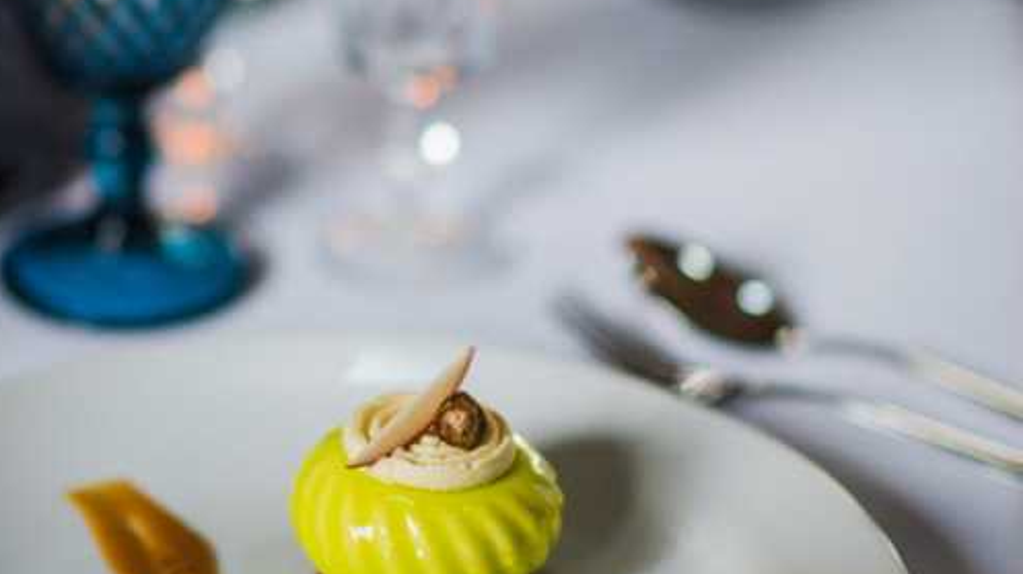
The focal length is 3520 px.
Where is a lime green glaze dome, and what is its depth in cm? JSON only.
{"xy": [425, 529], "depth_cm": 79.8}
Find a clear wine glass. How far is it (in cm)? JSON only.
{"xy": [414, 29], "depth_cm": 98.2}
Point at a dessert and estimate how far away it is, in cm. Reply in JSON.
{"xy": [427, 517], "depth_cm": 80.0}
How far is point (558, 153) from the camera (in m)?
1.05
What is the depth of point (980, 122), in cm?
106.1
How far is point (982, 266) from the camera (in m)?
0.98
